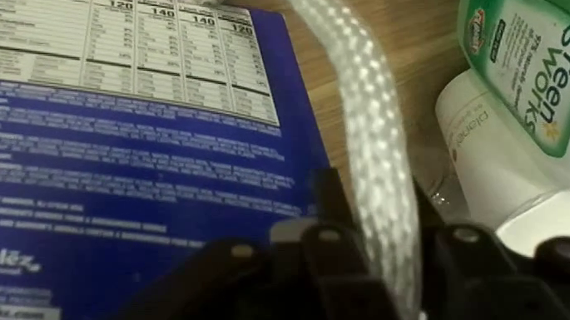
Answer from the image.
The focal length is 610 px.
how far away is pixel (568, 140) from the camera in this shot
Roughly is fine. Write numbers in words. Twenty-seven centimetres
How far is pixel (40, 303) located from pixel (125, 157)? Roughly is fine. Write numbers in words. Six centimetres
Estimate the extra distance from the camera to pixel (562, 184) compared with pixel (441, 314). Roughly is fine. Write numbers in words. Seventeen centimetres
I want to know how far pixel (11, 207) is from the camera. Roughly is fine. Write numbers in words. Sixteen centimetres
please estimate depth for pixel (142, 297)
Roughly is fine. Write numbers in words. Eleven centimetres
